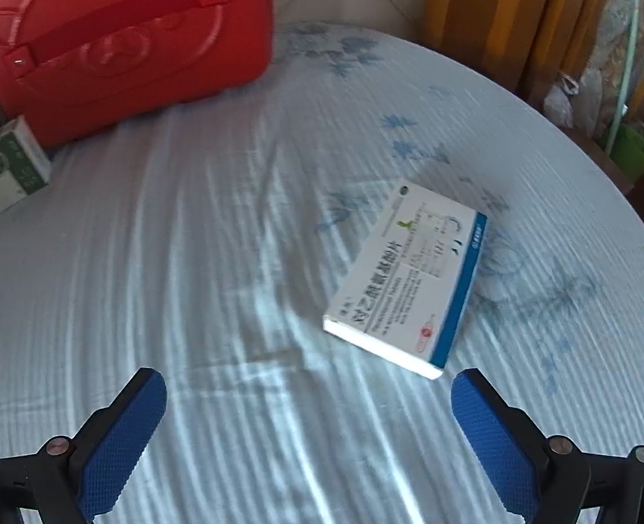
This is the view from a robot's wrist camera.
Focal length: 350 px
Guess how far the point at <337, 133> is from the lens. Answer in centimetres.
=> Roughly 29.2 centimetres.
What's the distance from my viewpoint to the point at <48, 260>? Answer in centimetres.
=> Roughly 21.5 centimetres.
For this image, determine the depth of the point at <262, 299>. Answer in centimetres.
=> Roughly 20.5 centimetres.
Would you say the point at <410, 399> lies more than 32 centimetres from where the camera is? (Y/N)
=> N.
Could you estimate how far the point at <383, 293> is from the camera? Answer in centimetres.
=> Roughly 19.1 centimetres.
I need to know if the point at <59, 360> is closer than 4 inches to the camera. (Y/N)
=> N.
